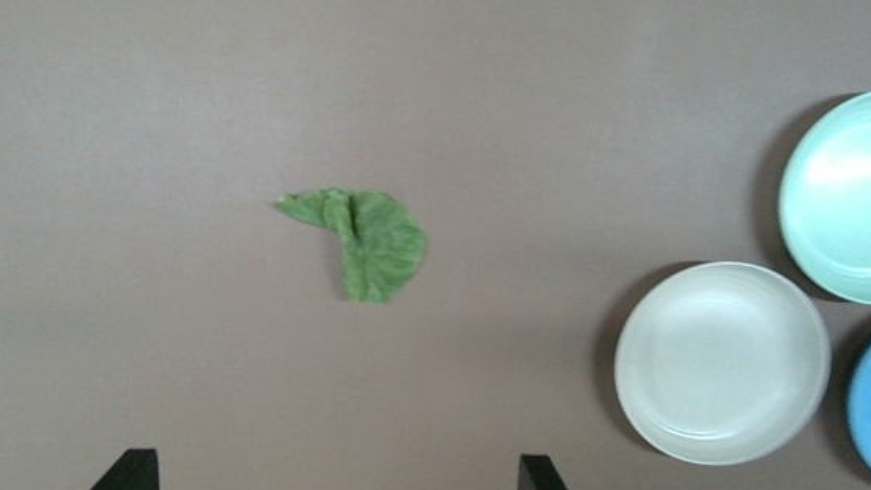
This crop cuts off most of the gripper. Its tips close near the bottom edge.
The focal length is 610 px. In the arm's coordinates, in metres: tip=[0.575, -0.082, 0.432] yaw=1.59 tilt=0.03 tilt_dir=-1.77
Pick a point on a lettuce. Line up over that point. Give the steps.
Lettuce: at (361, 240)
Where the gripper would land: (379, 282)
Gap right in the picture ≈ -0.016 m
Gap up in the picture ≈ 0.040 m
Picture right, in the arm's axes = (cos(yaw), sin(yaw)) = (cos(1.59), sin(1.59)) = (-0.019, 1.000)
Picture up, in the arm's axes = (-sin(yaw), cos(yaw)) = (-1.000, -0.019)
Move = gap right · picture right + gap up · picture up = -0.016 · (-0.019, 1.000) + 0.040 · (-1.000, -0.019) = (-0.040, -0.017) m
Goal = tip + move = (0.575, -0.082) + (-0.040, -0.017) = (0.535, -0.099) m
Distance to move = √((-0.040)² + (-0.017)²) = 0.043 m
Already lined up (within 0.02 m)? 0.043 ≥ 0.02, so no
